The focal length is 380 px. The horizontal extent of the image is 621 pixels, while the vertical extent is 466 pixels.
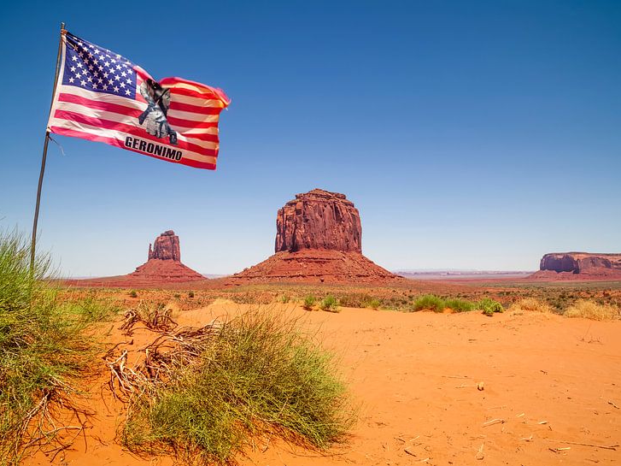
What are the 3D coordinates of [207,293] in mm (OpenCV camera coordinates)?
(-11626, 6863, 42598)

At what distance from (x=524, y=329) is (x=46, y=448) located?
13849 mm

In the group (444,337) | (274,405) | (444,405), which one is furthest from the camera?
(444,337)

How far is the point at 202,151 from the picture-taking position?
23.8ft

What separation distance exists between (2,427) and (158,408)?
1139 millimetres

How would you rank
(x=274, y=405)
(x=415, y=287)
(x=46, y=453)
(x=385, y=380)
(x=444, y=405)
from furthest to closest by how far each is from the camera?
(x=415, y=287)
(x=385, y=380)
(x=444, y=405)
(x=274, y=405)
(x=46, y=453)

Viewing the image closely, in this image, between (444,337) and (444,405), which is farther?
(444,337)

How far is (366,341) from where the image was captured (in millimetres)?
11842

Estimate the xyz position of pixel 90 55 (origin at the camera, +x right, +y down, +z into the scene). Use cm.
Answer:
(-336, -271, 580)

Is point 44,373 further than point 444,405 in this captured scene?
No

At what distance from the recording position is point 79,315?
460 cm

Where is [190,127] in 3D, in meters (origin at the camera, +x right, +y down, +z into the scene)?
(-2.27, -1.98, 7.13)

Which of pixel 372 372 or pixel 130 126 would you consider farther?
pixel 372 372

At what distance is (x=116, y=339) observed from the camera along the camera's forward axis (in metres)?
4.87

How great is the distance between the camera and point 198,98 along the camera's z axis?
23.5 ft

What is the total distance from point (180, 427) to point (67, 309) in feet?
7.08

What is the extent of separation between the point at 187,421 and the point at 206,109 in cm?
565

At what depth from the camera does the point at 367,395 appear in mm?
6458

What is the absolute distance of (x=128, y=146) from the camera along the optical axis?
6.18 meters

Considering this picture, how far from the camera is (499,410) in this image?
226 inches

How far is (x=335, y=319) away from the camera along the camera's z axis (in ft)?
59.4

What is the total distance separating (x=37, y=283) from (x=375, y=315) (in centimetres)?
1672

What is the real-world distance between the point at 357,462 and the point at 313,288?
52171mm
